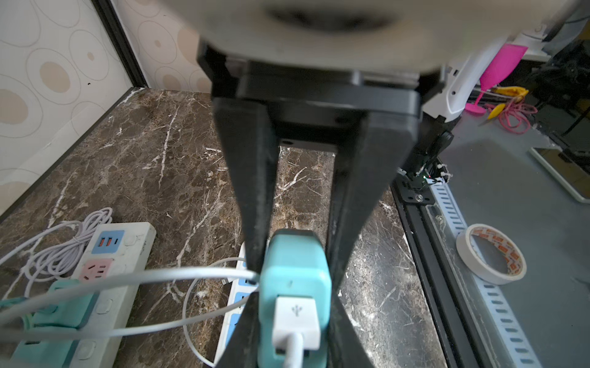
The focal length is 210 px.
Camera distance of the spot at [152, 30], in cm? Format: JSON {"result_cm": 58.0}
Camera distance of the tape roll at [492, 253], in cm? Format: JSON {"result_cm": 36.7}
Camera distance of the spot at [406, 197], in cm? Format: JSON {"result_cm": 42.5}
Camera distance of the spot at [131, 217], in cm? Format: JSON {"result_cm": 36.7}
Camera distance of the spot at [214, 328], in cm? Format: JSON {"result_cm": 27.9}
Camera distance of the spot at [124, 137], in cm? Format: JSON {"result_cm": 48.8}
